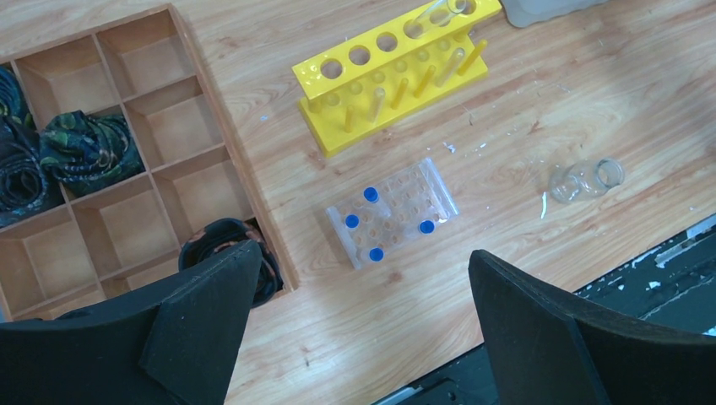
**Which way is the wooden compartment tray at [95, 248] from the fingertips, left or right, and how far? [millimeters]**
280mm left

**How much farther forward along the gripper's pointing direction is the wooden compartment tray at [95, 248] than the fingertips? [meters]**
0.120m

